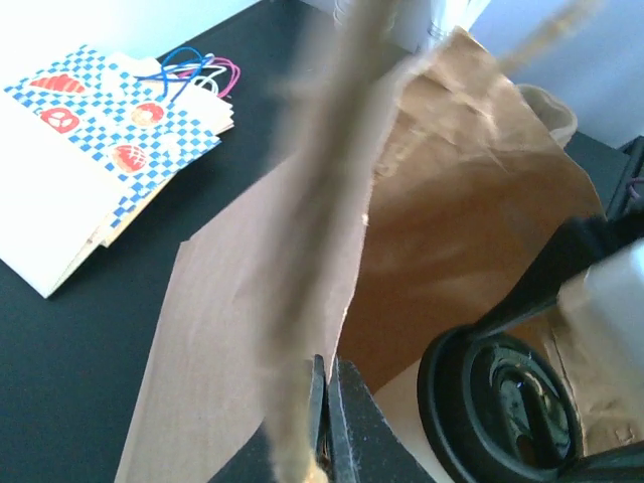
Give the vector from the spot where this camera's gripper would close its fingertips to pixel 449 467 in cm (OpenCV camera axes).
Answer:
(5.3, 6.2, 7.1)

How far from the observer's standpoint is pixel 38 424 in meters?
0.359

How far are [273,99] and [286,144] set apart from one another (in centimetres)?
10.0

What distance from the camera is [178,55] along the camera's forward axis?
65.1 centimetres

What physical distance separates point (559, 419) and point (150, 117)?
1.720 ft

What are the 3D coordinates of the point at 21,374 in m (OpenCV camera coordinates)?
(-0.294, 0.127, 0.380)

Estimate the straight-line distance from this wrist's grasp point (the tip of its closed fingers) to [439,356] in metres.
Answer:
0.112

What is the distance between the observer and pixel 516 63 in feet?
2.249

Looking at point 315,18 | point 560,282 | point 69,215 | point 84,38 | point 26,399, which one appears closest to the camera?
point 560,282

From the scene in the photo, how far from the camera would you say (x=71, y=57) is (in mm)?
549

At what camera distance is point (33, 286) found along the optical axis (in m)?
0.415

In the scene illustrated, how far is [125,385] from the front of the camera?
1.255ft

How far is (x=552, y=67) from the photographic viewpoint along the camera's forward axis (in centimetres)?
65.8

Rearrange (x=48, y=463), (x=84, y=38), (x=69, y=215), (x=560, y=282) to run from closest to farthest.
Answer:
(x=560, y=282), (x=48, y=463), (x=69, y=215), (x=84, y=38)

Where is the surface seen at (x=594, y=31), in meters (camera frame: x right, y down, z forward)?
(0.413, -0.324, 0.594)

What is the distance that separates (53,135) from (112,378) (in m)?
0.282

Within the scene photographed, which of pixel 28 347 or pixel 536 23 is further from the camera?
pixel 536 23

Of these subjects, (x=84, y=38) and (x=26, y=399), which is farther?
(x=84, y=38)

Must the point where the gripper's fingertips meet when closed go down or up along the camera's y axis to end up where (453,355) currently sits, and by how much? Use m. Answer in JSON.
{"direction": "down", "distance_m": 0.020}

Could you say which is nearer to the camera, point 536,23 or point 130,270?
point 130,270

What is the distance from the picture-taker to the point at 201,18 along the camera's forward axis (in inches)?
27.43

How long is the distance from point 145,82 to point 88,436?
0.440 meters

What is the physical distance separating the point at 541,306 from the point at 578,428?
0.218ft

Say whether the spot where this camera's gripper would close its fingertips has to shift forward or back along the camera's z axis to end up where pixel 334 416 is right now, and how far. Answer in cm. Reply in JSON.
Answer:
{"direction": "back", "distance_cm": 3.0}

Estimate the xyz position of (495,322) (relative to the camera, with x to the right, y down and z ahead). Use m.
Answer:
(0.079, 0.036, 0.179)

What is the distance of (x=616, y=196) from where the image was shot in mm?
554

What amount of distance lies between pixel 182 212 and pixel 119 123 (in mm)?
141
